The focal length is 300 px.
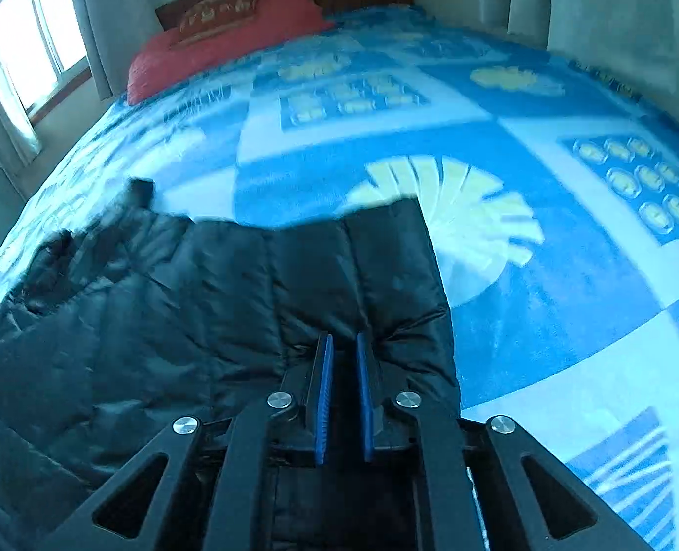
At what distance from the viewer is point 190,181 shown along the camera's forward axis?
27.0 centimetres

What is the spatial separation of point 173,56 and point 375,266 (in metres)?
1.18

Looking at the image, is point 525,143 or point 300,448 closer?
point 300,448

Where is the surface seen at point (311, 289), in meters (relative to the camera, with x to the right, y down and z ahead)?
(-0.013, 0.006, 0.142)

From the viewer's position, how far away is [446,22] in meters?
0.70

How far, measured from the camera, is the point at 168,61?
2.514 ft

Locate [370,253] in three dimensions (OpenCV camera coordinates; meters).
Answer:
(0.015, -0.010, 0.145)

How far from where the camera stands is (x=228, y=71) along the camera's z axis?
0.63 metres

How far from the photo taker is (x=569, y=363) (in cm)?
10.9

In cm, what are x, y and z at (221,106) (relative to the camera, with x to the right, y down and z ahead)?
(-19.3, -27.3, 41.1)

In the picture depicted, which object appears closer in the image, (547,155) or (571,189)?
(571,189)

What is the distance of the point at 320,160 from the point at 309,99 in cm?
16.2

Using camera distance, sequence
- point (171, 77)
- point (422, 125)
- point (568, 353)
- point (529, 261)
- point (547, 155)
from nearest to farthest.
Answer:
point (568, 353) → point (529, 261) → point (547, 155) → point (422, 125) → point (171, 77)

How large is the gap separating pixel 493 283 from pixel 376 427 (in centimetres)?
10.8

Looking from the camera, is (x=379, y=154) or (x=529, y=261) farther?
(x=379, y=154)

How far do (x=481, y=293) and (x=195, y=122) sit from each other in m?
0.47

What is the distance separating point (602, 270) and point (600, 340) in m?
0.05

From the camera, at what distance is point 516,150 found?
0.21 metres

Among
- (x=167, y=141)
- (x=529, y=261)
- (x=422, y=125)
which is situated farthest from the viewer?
(x=167, y=141)

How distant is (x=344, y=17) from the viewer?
890mm

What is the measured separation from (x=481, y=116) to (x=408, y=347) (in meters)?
0.25

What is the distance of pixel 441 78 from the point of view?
1.071ft

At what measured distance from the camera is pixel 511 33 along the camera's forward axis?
387 millimetres
